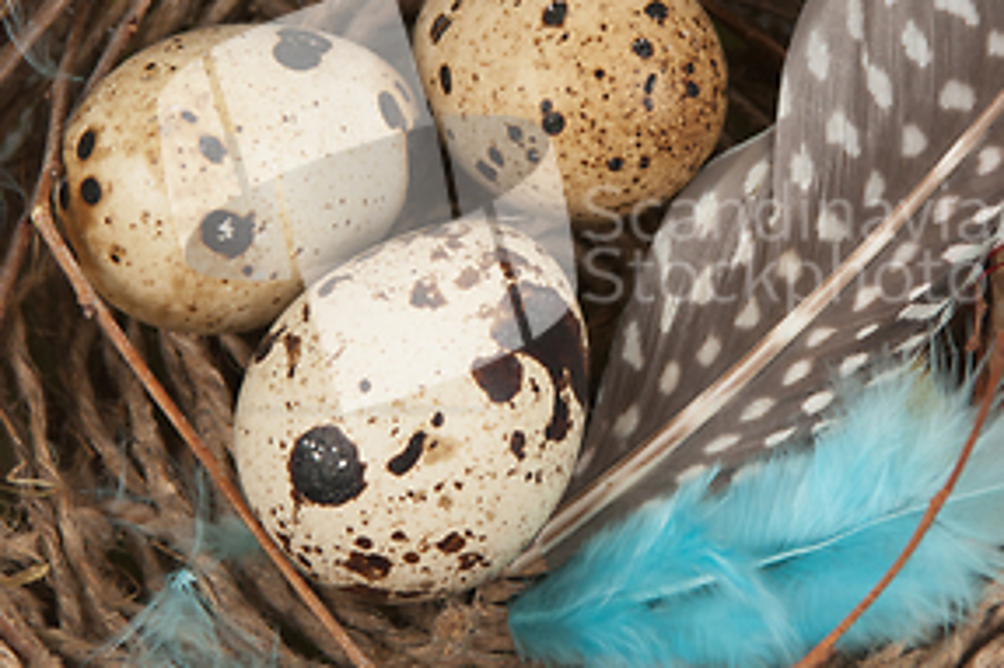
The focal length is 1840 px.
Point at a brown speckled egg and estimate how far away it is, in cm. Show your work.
Location: (418, 410)
Edges: (302, 568), (536, 246)
Size in the image = sqrt((536 - 302)^2 + (568 - 246)^2) = 398 px
Physical size ≈ 3.1 cm
Distance from the camera = focal length * physical size / size in the image = 1840 * 3.1 / 398 = 14.3 cm
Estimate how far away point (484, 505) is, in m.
0.144
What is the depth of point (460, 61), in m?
0.158
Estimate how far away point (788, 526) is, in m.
0.148
